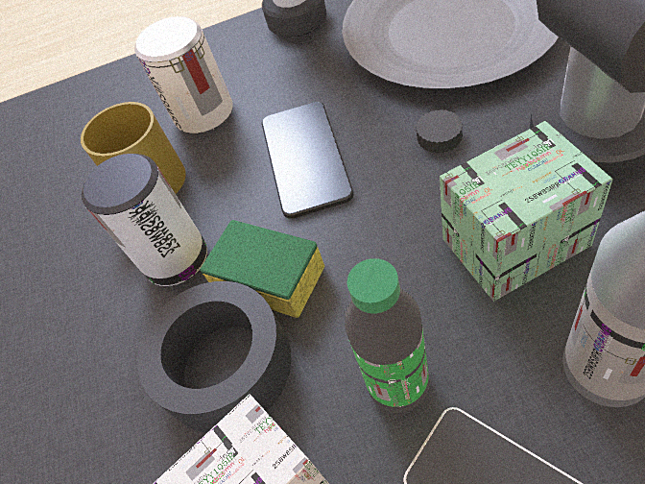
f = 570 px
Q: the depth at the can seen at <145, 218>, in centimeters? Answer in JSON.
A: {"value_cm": 48.4}
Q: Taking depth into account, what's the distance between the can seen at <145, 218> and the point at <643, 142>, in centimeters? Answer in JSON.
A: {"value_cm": 44.3}
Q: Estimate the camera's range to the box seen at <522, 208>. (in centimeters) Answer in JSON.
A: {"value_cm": 42.5}
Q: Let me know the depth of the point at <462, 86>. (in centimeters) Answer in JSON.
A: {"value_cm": 61.5}
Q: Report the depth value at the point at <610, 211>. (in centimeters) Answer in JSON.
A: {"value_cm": 51.2}
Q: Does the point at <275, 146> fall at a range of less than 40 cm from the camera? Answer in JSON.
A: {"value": false}
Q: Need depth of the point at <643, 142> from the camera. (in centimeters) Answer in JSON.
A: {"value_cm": 50.6}
